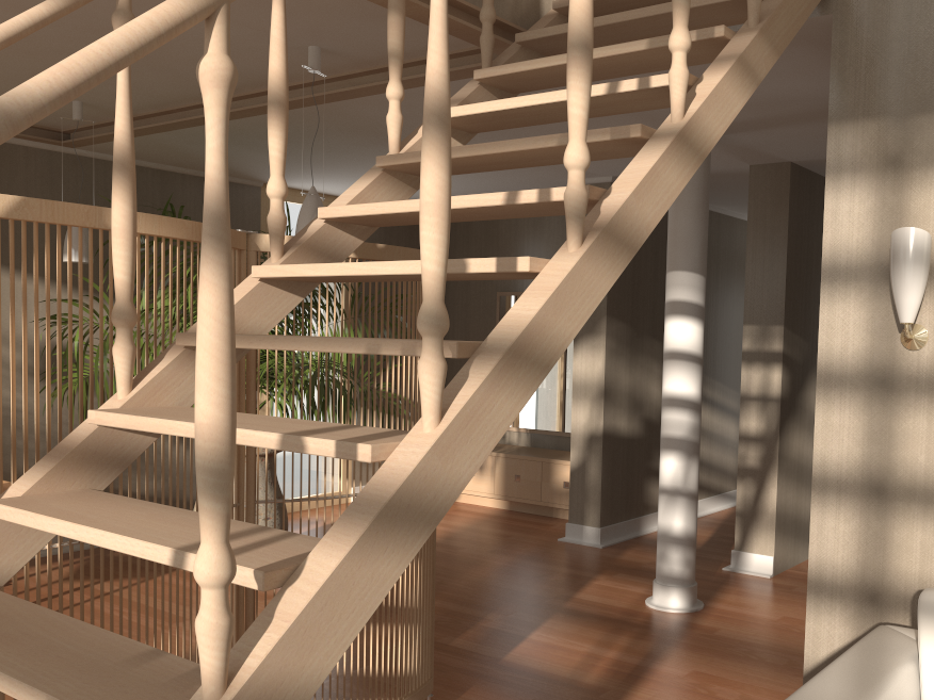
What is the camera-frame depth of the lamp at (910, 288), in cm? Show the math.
Opposite edges: (911, 226), (907, 349)
True size across the view ≈ 36.2 cm
Size in the image = √((911 − 907)² + (349 − 226)²) = 123 px
Focal length ≈ 950 px
Distance from the camera = focal length × true size ÷ size in the image = 950 × 36.2 ÷ 123 = 279.6 cm
